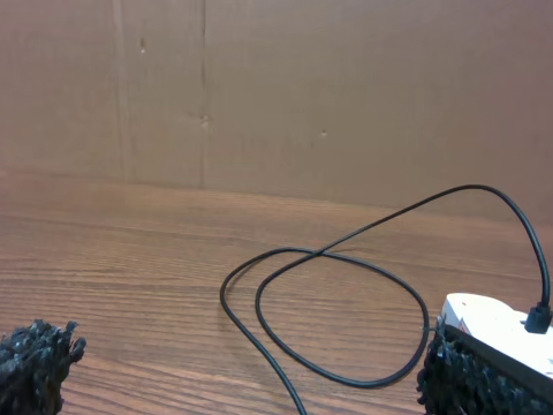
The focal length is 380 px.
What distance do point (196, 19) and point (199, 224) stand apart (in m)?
0.30

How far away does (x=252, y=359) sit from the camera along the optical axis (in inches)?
12.59

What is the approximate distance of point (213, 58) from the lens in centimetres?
55.5

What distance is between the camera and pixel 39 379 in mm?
79

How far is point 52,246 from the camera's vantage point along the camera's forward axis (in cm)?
44.7

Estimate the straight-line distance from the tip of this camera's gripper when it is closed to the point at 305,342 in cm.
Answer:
26.4

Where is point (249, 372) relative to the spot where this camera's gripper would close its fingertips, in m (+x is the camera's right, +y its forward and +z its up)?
(-0.016, 0.211, -0.101)

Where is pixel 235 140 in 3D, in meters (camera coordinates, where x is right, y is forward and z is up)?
(-0.067, 0.600, 0.109)

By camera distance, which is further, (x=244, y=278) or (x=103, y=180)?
(x=103, y=180)

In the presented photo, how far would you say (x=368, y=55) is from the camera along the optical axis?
538 millimetres

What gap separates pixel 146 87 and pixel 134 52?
5.3 centimetres

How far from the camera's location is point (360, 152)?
59.3 centimetres

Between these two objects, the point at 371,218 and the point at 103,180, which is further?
the point at 103,180

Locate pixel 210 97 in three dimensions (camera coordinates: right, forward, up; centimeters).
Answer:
(-10.4, 57.7, 17.2)

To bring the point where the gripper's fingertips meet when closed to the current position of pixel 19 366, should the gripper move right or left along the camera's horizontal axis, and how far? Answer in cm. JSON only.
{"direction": "left", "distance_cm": 4.5}

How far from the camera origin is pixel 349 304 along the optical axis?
0.39 metres

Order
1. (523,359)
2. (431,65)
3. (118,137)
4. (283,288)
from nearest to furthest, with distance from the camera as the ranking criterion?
(523,359) < (283,288) < (431,65) < (118,137)

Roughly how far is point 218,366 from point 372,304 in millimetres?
174

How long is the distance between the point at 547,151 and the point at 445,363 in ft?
2.00

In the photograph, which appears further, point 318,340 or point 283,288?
point 283,288

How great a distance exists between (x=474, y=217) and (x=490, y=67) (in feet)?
0.73

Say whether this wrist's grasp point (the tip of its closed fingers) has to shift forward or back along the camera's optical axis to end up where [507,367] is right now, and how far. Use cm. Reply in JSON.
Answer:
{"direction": "back", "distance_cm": 2.1}

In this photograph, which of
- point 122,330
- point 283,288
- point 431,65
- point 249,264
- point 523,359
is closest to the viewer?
point 523,359

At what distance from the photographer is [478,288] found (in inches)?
17.21

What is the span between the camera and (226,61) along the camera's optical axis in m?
0.56

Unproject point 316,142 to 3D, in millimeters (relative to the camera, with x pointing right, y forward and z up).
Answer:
(61, 592, 102)

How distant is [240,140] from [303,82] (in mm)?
132
